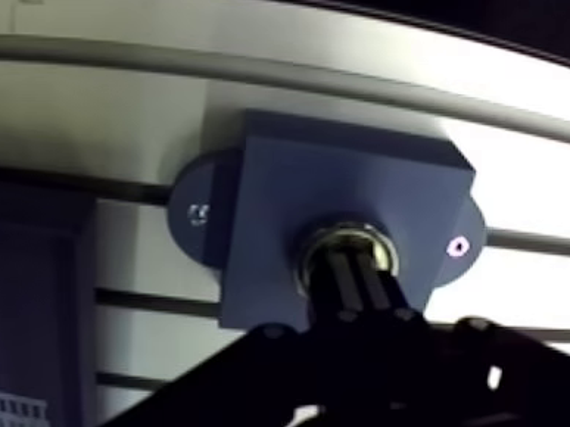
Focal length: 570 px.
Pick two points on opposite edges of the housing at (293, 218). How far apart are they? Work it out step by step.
True size ≈ 11.4 cm
Opposite edges: (168, 222), (480, 214)
Apparent size = √((480 - 168)² + (222 - 214)²) = 312 px
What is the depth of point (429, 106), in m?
0.19
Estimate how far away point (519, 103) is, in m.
0.18
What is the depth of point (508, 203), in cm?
20.5
